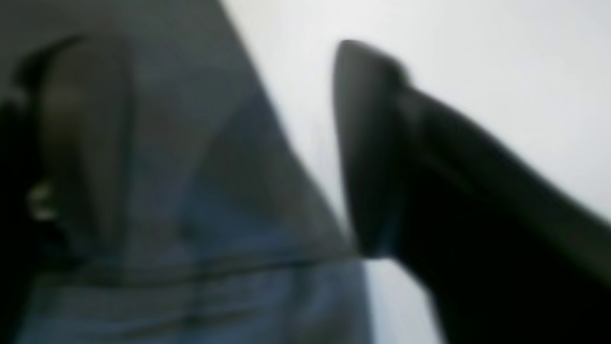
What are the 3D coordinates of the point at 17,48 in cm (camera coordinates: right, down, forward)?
(-6.4, -2.7, 10.3)

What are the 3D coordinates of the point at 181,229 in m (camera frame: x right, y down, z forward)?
(-0.028, 0.013, 0.114)

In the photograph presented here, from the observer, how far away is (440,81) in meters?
0.155

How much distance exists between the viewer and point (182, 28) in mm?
116

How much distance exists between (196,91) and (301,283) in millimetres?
50

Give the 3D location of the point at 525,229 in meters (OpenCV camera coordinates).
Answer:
(0.026, 0.007, 0.068)

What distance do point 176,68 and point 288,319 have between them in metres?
0.062

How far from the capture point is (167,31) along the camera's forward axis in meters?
0.114

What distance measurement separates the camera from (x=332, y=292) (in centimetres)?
12.5

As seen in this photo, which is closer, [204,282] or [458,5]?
[204,282]

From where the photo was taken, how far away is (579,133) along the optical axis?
0.174 meters

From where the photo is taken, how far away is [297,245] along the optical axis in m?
0.122

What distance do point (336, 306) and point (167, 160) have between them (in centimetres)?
5.1

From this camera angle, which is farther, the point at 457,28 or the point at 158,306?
the point at 457,28

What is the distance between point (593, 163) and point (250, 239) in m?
0.117

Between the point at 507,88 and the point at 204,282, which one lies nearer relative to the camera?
the point at 204,282

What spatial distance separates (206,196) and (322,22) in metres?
0.060

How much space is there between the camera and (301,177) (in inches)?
4.96

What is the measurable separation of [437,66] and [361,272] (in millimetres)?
65

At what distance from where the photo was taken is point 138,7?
0.112m

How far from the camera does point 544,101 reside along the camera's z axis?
0.555ft
